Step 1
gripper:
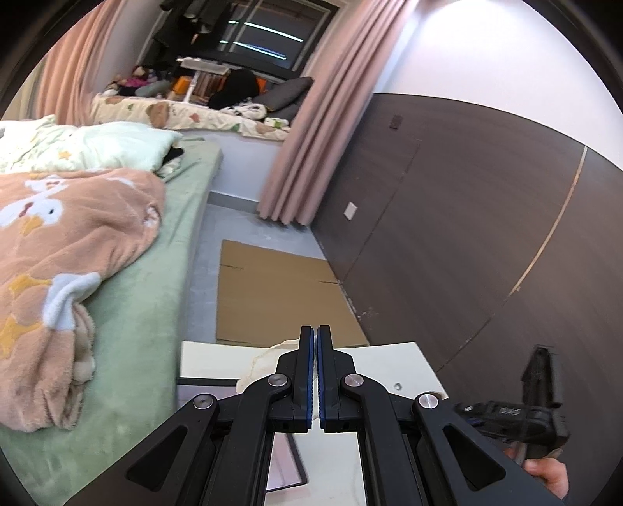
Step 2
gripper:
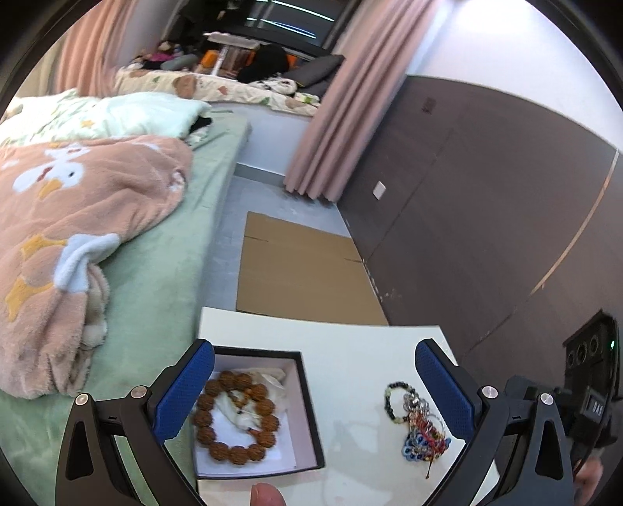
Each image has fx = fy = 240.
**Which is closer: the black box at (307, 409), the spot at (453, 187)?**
The black box at (307, 409), I think.

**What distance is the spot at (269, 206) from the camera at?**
Somewhere near 1420 mm.

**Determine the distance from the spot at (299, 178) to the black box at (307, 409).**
Close to 1511 mm.

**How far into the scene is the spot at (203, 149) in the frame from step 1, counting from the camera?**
1034 mm from the camera.

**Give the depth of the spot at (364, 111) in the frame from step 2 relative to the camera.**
Close to 1265 mm.

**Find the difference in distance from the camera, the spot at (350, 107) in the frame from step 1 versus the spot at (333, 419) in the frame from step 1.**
About 1213 mm.

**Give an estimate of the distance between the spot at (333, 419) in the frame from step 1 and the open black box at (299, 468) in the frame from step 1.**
I'd say 158 mm.

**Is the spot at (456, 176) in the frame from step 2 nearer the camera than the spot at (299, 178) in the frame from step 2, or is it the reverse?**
The closer one is the spot at (456, 176) in the frame from step 2.

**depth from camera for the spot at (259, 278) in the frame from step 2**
The spot at (259, 278) in the frame from step 2 sits about 965 mm away.

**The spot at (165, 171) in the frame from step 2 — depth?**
The camera is 371 mm from the spot at (165, 171) in the frame from step 2.

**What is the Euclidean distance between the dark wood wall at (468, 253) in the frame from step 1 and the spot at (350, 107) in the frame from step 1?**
Best guess: 1187 mm.

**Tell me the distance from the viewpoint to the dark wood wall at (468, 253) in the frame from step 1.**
It's about 709 mm away.

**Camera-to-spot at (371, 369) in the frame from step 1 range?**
I'd estimate 366 mm.

